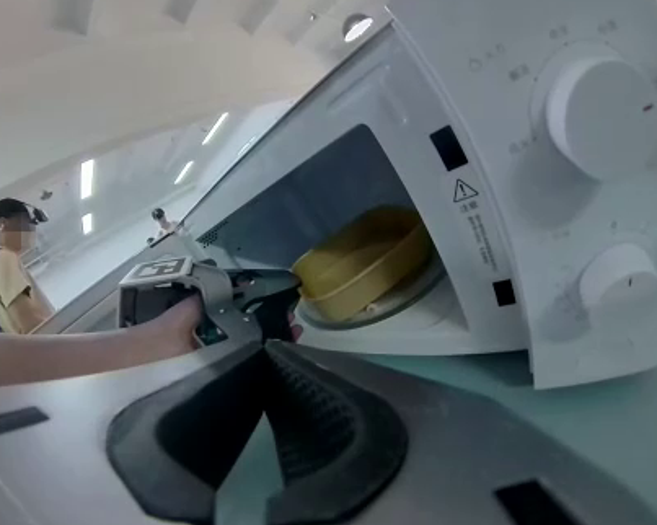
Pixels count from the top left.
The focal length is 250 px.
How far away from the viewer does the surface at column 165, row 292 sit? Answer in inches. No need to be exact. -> 7 inches
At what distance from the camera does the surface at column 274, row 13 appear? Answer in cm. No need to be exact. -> 283 centimetres
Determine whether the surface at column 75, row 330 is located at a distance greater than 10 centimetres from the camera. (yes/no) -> yes
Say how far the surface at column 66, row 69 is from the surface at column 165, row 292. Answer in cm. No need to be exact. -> 287 centimetres
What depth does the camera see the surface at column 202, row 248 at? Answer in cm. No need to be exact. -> 31 centimetres
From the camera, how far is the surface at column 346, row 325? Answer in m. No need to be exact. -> 0.29 metres
